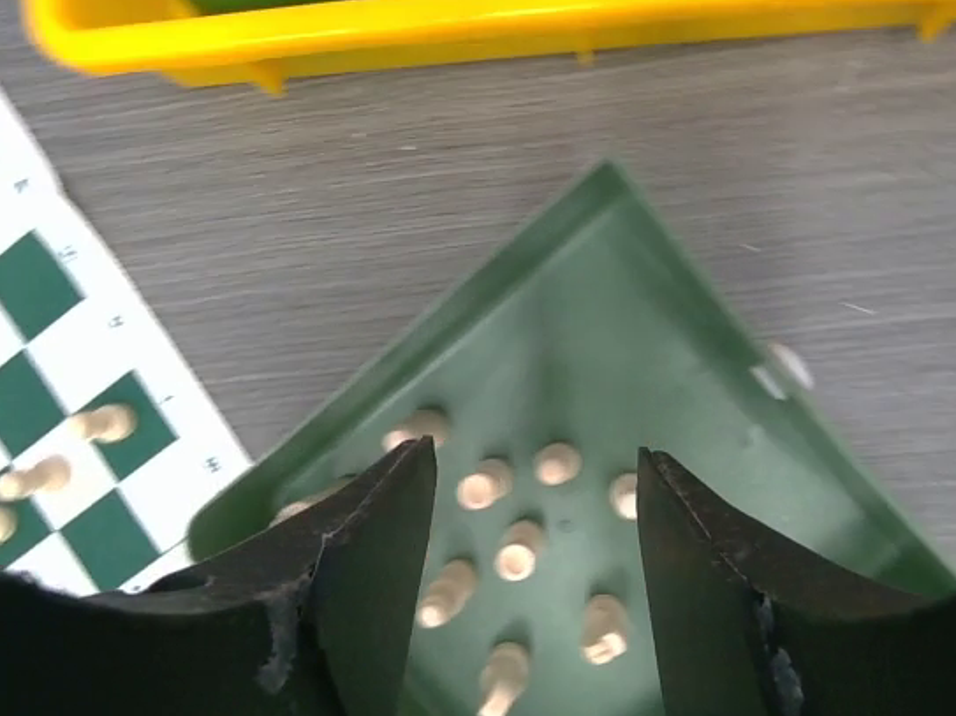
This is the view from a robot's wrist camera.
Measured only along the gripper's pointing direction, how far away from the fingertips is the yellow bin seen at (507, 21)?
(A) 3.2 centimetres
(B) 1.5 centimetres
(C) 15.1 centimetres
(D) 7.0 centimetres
(C)

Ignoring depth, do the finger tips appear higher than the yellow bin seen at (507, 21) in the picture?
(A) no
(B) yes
(A)

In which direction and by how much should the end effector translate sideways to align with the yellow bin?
Left: 1.0 centimetres.

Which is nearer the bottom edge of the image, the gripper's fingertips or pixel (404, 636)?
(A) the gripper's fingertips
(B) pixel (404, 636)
(B)

